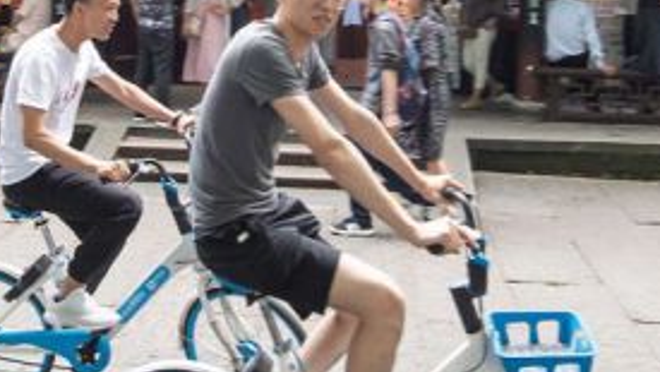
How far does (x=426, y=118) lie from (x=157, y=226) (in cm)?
208

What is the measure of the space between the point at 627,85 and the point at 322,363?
9949 mm

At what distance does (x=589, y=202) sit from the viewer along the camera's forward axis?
1051cm

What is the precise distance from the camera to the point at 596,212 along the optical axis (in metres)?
10.1

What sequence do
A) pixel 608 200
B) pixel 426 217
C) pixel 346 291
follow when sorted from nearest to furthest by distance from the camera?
pixel 346 291 < pixel 426 217 < pixel 608 200

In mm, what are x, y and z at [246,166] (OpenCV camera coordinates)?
(-245, -56, 3733)

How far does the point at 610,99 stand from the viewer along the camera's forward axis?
1305 centimetres

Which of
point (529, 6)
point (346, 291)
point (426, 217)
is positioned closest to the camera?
point (346, 291)

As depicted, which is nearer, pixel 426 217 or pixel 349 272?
pixel 349 272

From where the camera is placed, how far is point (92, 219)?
16.8 feet

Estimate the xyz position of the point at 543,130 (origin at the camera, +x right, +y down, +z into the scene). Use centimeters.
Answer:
(205, -53, 1238)

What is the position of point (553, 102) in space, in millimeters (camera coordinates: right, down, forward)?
(2236, -842, 12928)

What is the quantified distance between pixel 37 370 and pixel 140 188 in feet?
18.6

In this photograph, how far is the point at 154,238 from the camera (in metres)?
8.75

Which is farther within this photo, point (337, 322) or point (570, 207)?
point (570, 207)

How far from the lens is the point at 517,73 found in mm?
14628

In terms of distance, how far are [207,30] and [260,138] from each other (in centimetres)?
1103

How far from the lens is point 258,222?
3.73 m

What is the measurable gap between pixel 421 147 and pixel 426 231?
5.32 metres

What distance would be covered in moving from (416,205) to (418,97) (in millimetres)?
791

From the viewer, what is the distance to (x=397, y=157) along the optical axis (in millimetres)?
3755

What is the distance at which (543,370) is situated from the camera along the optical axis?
350 cm

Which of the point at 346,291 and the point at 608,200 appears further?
the point at 608,200
